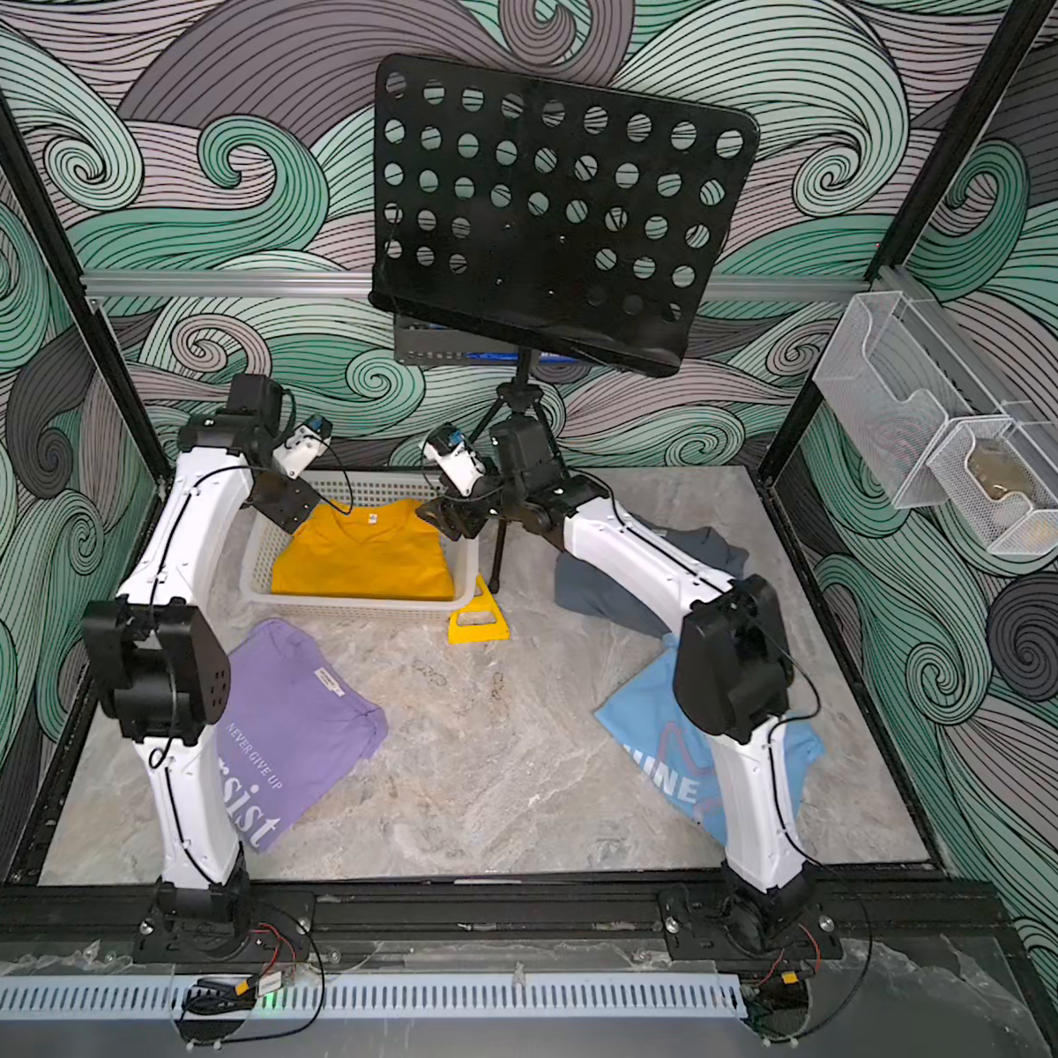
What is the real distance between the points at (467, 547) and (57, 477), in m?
0.621
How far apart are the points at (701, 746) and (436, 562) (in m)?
0.474
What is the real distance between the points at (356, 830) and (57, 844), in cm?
37.7
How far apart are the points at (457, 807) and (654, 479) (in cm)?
71.7
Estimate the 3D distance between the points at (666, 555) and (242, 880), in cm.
55.2
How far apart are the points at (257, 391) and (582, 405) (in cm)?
65.7
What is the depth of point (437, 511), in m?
0.832
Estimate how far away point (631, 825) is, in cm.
82.6
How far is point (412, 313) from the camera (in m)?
0.818
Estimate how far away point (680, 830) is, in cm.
82.8
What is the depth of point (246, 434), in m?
0.641
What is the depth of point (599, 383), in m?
1.143
